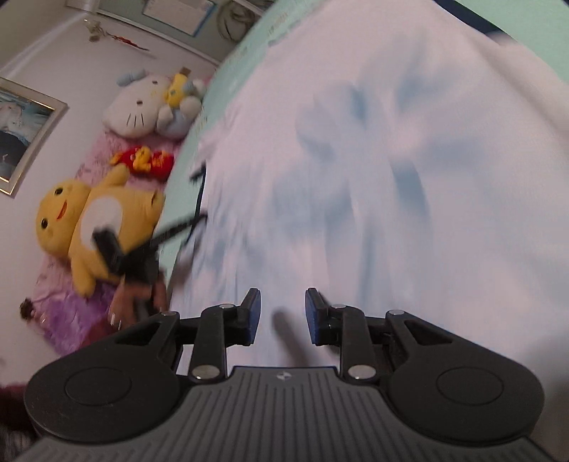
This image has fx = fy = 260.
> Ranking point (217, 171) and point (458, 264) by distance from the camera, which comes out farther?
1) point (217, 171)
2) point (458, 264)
1) point (217, 171)
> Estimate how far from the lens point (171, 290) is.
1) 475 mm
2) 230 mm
1) 475 mm
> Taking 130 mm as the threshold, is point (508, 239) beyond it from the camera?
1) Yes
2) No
2) No
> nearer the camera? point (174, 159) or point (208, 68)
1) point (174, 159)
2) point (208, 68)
1) point (174, 159)
